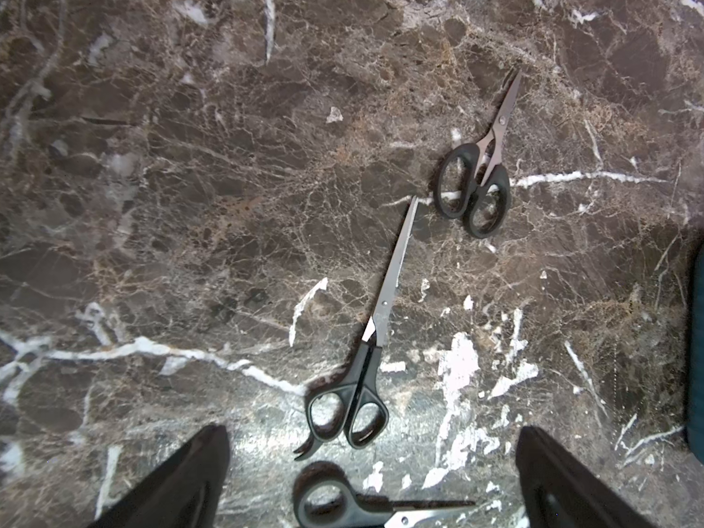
**Question:** image from the wrist: is it up or down to get on the all-black scissors near 358,523
**Answer:** Down.

**Question:** How far in the gripper's pointing direction does the top black-handled scissors near 469,153 lie beyond the fingertips?
**Answer:** 15.6 centimetres.

**Question:** Need to align with the top black-handled scissors near 469,153: what's my horizontal and vertical correction?
**Answer:** 6.6 centimetres to the right and 5.6 centimetres up.

